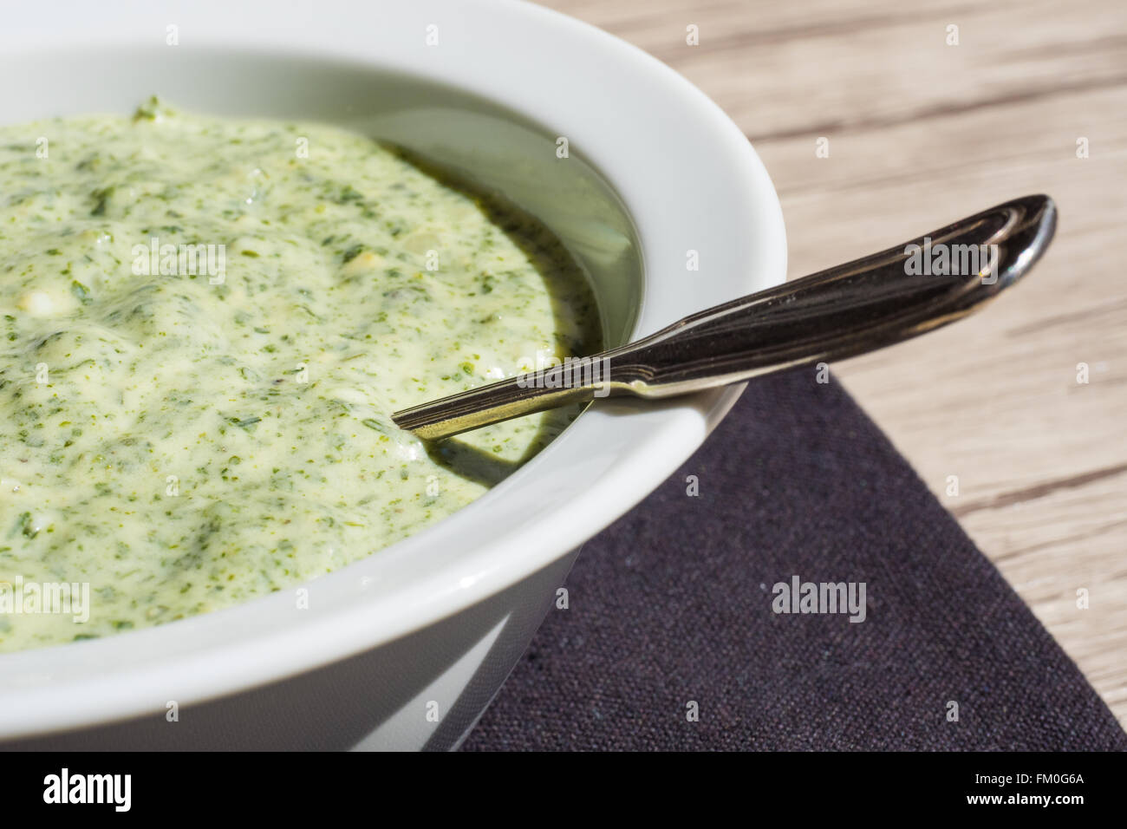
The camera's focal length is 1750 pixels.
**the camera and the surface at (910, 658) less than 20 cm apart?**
no

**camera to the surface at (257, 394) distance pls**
30.4 cm

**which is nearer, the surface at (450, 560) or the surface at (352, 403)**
the surface at (450, 560)

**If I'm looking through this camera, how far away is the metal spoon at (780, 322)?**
26.0 cm

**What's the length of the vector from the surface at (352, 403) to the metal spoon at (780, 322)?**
8.0 cm

